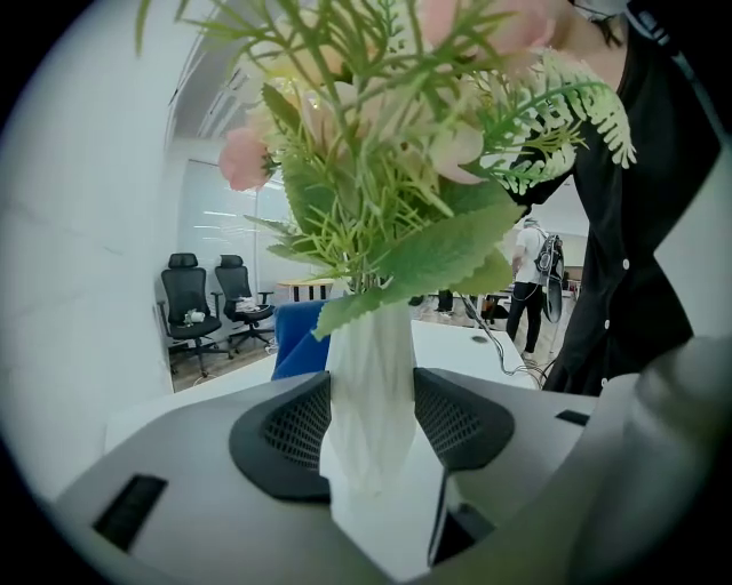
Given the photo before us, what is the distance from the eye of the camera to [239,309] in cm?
173.5

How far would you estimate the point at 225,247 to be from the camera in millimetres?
1786

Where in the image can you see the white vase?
(372, 349)

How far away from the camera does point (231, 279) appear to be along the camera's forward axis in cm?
176.5

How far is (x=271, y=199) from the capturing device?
222.2 cm

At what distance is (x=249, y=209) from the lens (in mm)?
1976

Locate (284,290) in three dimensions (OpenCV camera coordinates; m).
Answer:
(-1.315, 0.007, 2.524)

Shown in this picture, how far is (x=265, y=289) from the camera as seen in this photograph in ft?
7.75

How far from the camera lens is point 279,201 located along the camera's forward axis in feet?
7.68

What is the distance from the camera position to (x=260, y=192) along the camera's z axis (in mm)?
2042

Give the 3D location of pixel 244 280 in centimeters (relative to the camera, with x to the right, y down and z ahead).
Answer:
(-161.7, -12.8, 195.3)
